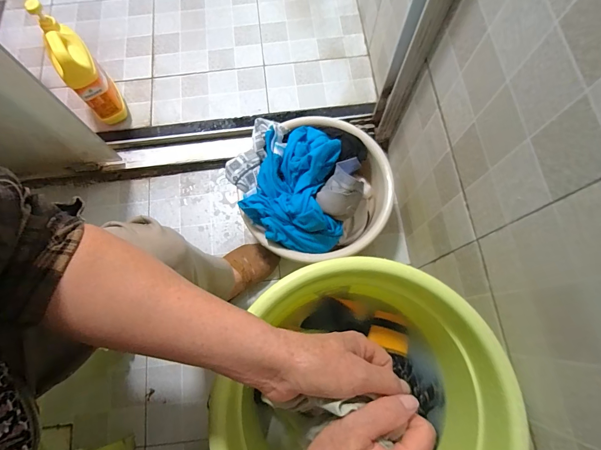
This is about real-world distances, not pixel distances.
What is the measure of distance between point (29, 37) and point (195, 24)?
46.5 cm

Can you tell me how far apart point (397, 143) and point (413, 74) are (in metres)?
0.176

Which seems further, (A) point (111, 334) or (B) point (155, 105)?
(B) point (155, 105)

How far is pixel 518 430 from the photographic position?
38.4cm

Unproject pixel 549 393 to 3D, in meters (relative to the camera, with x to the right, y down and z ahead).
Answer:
(0.270, 0.183, 0.370)

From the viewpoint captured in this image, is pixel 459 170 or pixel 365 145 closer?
pixel 459 170

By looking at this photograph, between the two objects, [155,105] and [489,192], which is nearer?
[489,192]

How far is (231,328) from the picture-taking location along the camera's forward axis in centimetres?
26.0

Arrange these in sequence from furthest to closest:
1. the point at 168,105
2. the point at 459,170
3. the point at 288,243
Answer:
1. the point at 168,105
2. the point at 288,243
3. the point at 459,170

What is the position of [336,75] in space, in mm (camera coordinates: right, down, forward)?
(96, -399, 884)

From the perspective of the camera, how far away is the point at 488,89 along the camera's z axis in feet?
1.376

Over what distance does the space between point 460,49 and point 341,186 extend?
0.275m

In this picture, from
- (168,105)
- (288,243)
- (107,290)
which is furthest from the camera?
(168,105)

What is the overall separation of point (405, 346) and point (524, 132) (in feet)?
1.184

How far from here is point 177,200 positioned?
0.809 meters

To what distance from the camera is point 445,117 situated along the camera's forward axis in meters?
0.535

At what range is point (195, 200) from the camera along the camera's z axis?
0.806 metres

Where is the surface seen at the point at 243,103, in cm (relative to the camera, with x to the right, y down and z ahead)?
(-14.8, -31.5, 85.9)

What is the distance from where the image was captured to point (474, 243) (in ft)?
1.596

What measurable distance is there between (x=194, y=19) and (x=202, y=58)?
0.139m

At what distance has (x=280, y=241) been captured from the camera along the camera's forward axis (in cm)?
64.3

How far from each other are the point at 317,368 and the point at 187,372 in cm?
55.0

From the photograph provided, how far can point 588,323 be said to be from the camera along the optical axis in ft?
1.024
